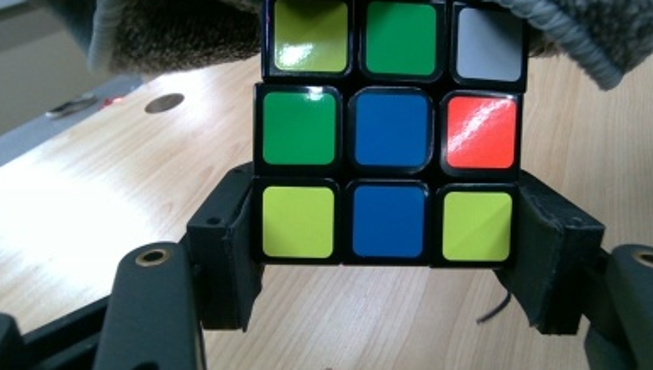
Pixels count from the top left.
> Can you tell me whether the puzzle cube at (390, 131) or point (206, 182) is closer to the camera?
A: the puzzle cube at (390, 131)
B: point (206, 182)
A
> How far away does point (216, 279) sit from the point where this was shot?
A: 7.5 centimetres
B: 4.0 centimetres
A
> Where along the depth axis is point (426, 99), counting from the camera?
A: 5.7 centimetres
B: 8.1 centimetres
B
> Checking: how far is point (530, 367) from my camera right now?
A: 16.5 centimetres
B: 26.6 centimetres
A
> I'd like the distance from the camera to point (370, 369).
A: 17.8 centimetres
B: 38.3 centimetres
A
